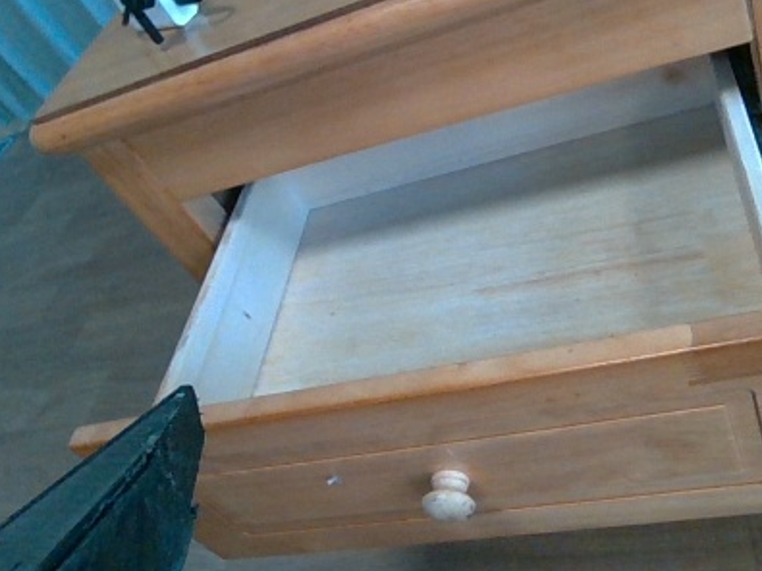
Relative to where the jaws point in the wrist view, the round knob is 8.7 inches down.
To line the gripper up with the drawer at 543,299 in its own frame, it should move 2.1 inches to the right and 8.0 inches down.
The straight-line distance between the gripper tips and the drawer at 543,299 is 14.9 inches.
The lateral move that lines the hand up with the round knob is 0.2 inches to the left.
